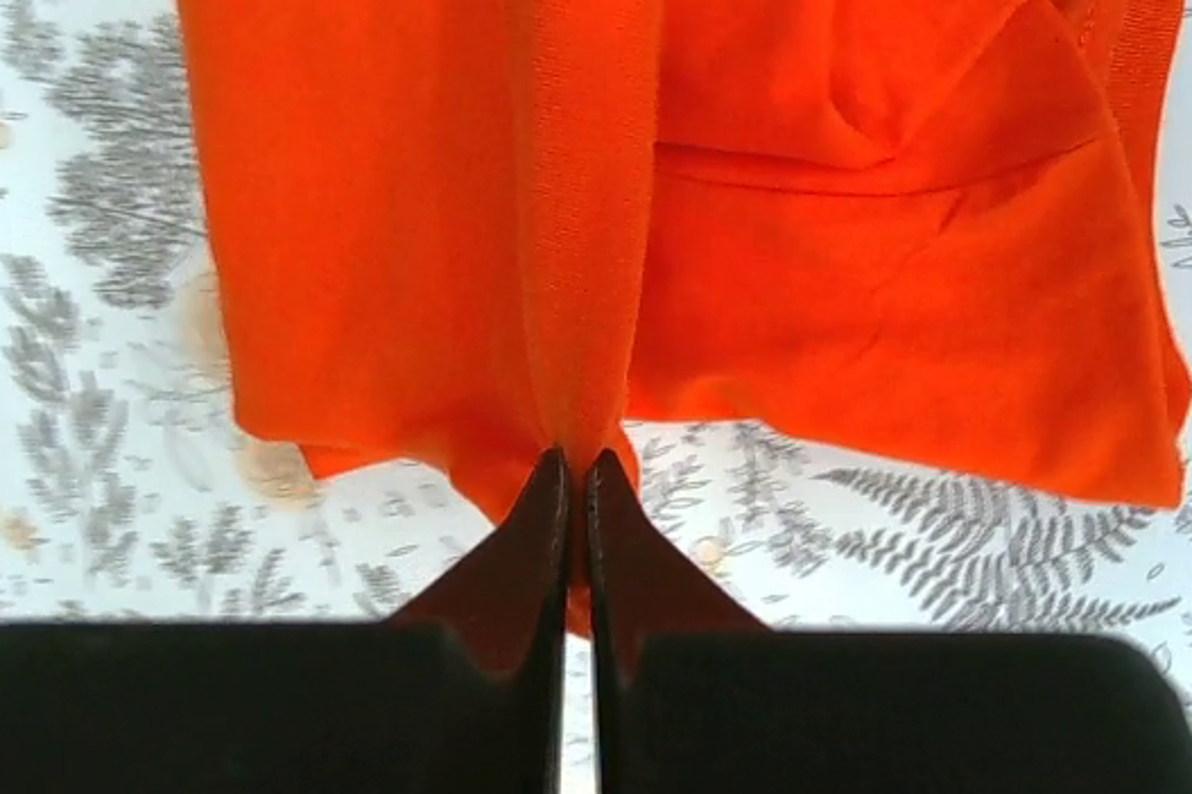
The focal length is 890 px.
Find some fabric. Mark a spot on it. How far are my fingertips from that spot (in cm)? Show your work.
Where the fingertips would meet: at (580, 468), depth ≈ 14.9 cm
Fabric: at (747, 123), depth ≈ 21.6 cm
Ahead = object depth - fingertip depth = 21.6 - 14.9 = 6.7 cm
Right of the fingertips ≈ 4.0 cm
Down from the fingertips ≈ -7.5 cm
Distance = sqrt(ahead^2 + right^2 + down^2) = sqrt(6.7^2 + 4.0^2 + (-7.5)^2) = 10.8 cm
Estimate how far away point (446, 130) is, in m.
0.21
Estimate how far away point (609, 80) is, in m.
0.15
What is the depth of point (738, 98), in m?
0.21
